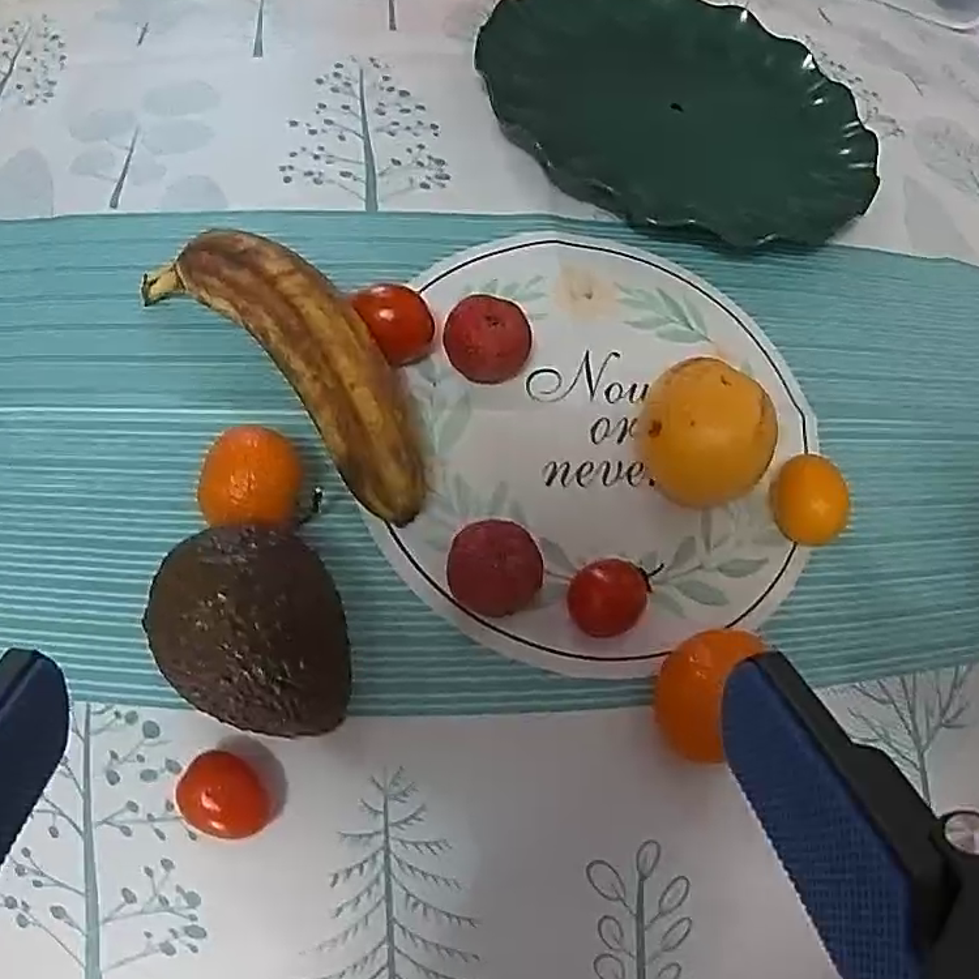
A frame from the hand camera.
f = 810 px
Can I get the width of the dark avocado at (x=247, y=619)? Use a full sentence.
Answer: Width-wise, the dark avocado at (x=247, y=619) comes in at 6.0cm.
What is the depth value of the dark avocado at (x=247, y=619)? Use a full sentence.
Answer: Seen from the camera, the dark avocado at (x=247, y=619) lies at a depth of 21.8cm.
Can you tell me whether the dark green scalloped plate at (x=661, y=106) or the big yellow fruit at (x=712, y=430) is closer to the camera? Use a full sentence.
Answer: Of the dark green scalloped plate at (x=661, y=106) and the big yellow fruit at (x=712, y=430), the lower depth value goes to the big yellow fruit.
